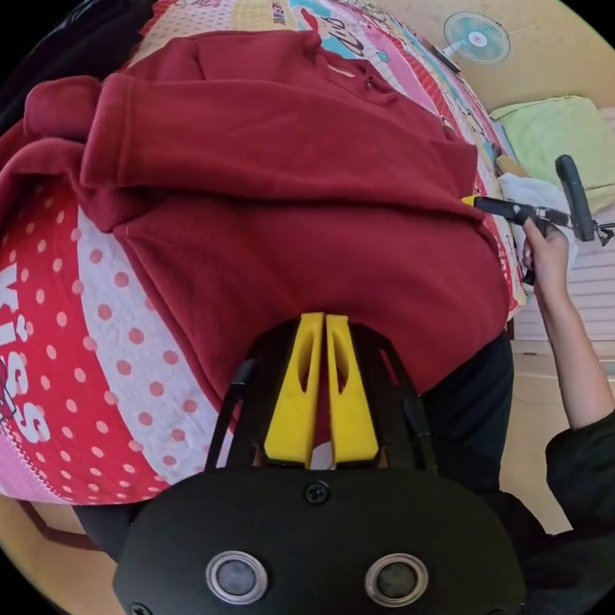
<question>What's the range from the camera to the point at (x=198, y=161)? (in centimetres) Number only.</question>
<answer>8.4</answer>
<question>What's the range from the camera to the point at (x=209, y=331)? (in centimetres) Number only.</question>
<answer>9.3</answer>
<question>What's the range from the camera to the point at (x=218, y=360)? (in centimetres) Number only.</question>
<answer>9.5</answer>
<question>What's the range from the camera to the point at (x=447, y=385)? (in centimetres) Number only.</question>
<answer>35.1</answer>
